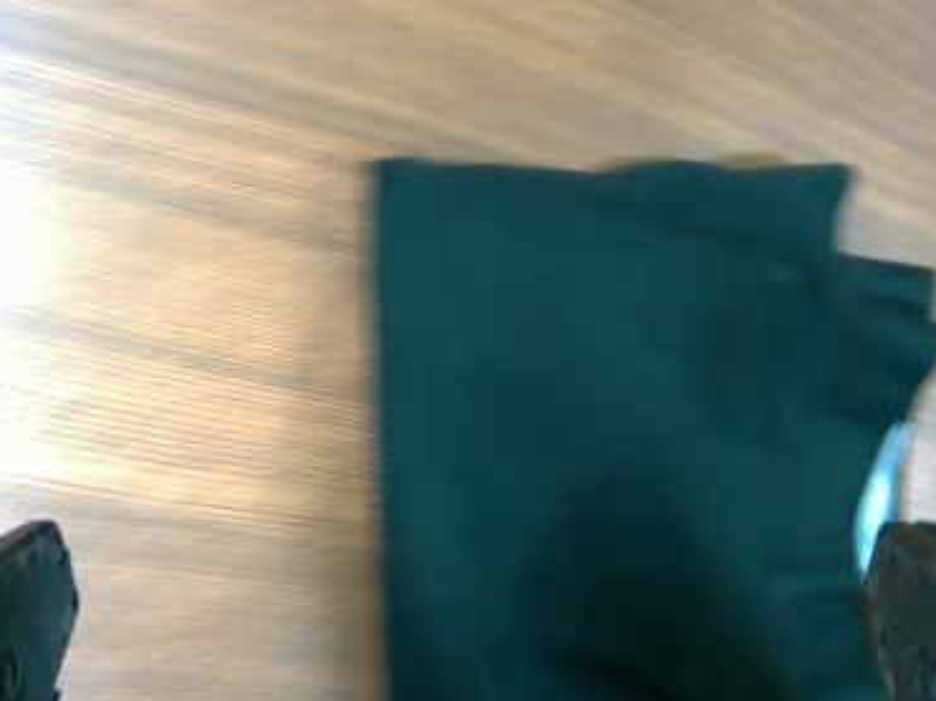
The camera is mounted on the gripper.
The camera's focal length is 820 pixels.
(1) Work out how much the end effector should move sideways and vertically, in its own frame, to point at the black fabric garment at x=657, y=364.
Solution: Right: 7.8cm, then down: 11.9cm
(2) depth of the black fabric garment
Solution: 35.5cm
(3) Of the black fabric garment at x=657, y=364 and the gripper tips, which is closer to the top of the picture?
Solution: The black fabric garment at x=657, y=364
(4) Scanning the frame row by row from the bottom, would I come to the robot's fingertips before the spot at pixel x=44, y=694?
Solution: No
